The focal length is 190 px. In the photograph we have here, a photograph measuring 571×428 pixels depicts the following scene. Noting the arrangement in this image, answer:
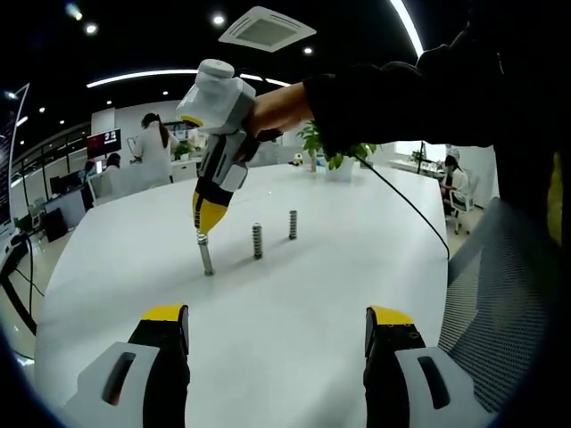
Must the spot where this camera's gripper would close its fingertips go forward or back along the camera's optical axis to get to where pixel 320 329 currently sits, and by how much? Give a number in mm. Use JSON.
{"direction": "forward", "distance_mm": 60}

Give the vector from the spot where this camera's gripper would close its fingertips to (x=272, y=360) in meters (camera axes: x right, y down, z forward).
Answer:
(-0.012, 0.070, 0.026)

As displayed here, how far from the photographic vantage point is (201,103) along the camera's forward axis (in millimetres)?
145

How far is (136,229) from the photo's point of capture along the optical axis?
15.50 inches

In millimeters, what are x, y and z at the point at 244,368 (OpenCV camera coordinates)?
(-33, 133, 132)

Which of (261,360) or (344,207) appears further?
(344,207)

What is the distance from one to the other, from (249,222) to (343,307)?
0.291 meters

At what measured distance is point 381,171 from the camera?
4.154 feet

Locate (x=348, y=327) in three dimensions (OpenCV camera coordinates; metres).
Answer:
(0.072, 0.114, 0.173)

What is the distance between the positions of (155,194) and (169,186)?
16.3 cm

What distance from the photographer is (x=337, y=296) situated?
8.64 inches

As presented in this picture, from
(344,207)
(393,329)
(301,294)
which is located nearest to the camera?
(393,329)

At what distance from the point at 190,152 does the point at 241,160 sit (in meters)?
3.494

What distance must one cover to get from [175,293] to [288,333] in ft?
0.520

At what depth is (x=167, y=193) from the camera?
743 millimetres

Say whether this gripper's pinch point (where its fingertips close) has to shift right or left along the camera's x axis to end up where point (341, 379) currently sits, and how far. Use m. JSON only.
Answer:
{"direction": "right", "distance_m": 0.049}

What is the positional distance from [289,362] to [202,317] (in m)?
0.109

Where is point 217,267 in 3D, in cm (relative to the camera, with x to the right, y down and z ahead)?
(-9.9, 7.0, 27.4)

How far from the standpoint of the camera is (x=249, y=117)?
17.8 centimetres

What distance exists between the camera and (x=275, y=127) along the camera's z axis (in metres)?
0.202

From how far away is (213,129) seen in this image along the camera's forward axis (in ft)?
0.603

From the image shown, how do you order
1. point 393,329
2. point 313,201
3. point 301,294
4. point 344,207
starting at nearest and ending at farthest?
point 393,329 < point 301,294 < point 344,207 < point 313,201

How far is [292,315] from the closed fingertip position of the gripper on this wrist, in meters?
0.093

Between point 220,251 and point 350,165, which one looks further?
point 350,165

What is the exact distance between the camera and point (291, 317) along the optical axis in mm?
192

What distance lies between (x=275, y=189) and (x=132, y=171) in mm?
1069

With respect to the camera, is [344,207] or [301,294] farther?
[344,207]
